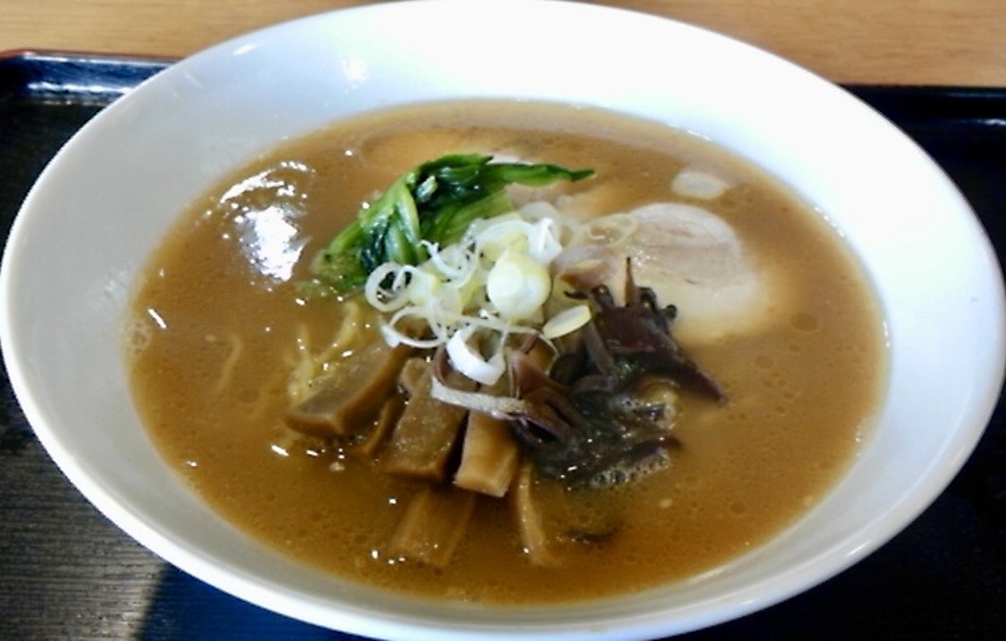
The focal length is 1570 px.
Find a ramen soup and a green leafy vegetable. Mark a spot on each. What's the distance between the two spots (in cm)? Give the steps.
Ramen soup: pixel (517, 369), depth ≈ 31.6 cm
Green leafy vegetable: pixel (424, 215), depth ≈ 35.6 cm
Gap across the image ≈ 4.0 cm
Depth gap = 35.6 - 31.6 = 4.0 cm
Straight-line distance = √(gap across the image² + depth gap²) = √(4.0² + 4.0²) = 5.7 cm
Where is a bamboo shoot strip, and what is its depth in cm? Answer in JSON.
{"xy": [350, 394], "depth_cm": 32.6}
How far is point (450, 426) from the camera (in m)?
0.32
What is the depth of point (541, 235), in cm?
34.7
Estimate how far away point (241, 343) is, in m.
0.34
